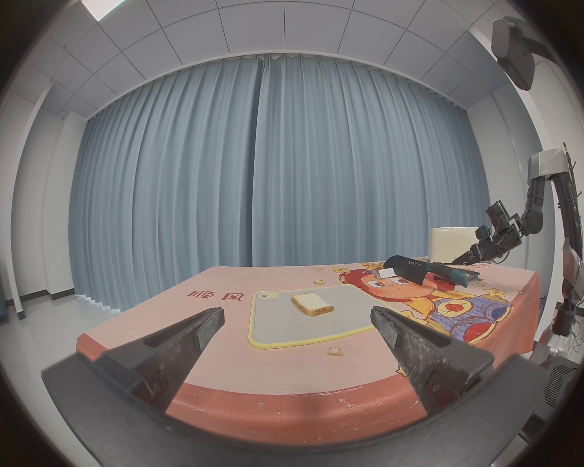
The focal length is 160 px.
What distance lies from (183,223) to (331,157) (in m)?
1.322

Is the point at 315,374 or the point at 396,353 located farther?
the point at 315,374

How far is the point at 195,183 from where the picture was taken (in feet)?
3.707

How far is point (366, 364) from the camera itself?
0.139 m

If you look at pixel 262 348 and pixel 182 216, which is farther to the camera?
pixel 182 216

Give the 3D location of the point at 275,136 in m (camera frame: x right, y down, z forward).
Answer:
(-0.130, -0.795, 1.169)

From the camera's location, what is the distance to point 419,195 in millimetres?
1246

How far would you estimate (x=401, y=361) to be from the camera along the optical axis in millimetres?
57

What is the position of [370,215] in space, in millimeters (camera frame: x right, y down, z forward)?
(648, -147, 1225)

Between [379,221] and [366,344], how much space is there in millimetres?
1234

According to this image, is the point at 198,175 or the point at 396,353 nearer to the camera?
the point at 396,353

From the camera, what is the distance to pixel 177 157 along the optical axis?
111.8cm

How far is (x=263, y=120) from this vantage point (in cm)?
114.3

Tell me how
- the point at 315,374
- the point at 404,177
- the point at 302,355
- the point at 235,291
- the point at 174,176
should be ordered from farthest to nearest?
1. the point at 404,177
2. the point at 174,176
3. the point at 235,291
4. the point at 302,355
5. the point at 315,374

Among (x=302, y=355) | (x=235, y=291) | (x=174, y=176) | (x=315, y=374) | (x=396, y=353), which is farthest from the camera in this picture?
(x=174, y=176)

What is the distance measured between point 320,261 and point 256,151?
3.200 feet

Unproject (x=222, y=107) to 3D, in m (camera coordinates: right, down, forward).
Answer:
(-0.623, -1.142, 1.133)

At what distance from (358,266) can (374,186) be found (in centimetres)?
88.6

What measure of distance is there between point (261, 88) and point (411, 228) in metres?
1.892

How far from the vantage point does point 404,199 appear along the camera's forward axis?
48.74 inches

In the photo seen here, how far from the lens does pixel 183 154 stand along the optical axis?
111.9cm

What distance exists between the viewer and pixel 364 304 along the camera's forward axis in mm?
289

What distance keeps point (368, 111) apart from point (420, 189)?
89.9 cm
